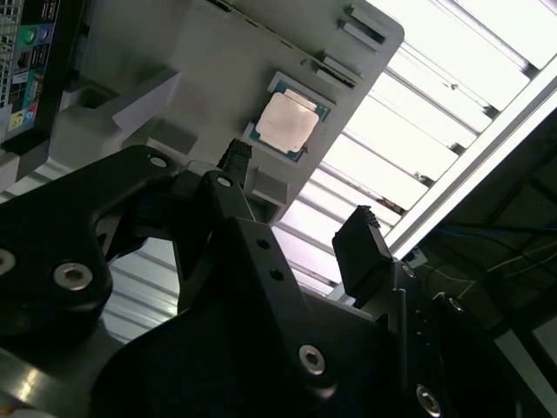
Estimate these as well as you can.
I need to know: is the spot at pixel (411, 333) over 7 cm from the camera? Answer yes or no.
Yes

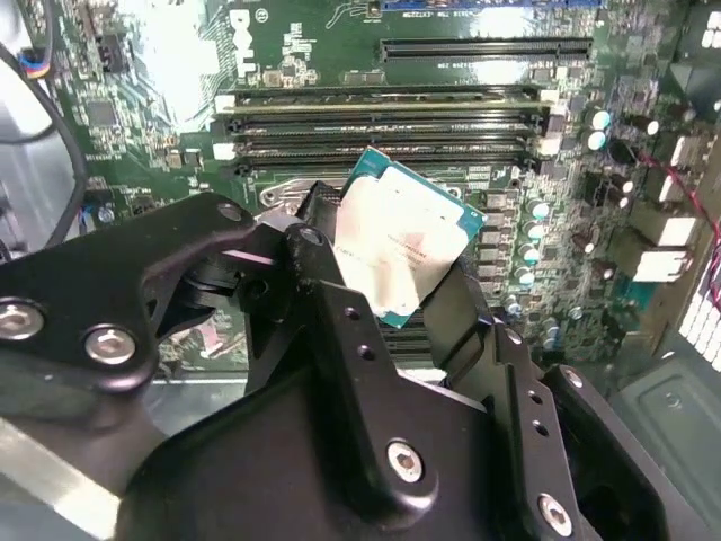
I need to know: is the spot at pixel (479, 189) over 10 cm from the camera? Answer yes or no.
Yes

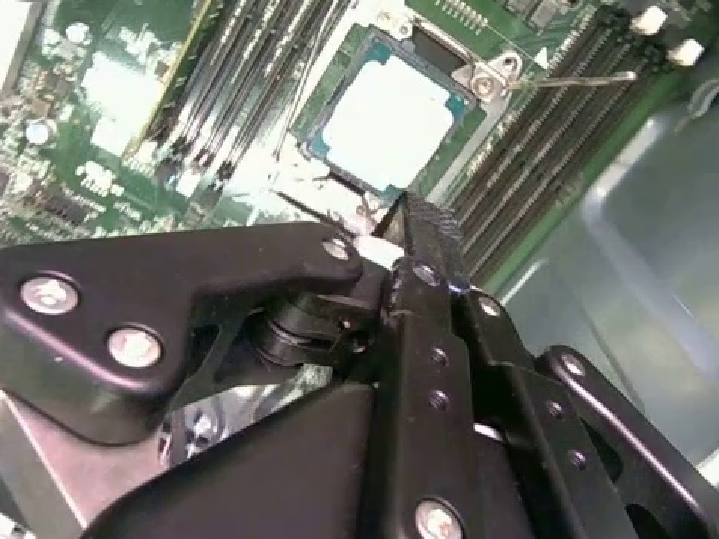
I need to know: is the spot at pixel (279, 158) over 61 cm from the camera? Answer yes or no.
No

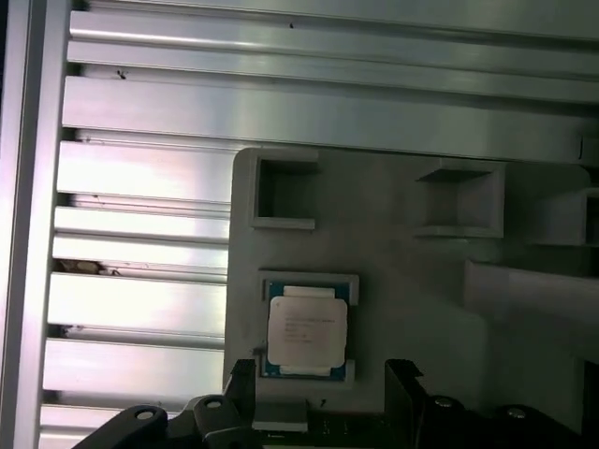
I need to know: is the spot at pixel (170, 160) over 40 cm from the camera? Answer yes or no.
No

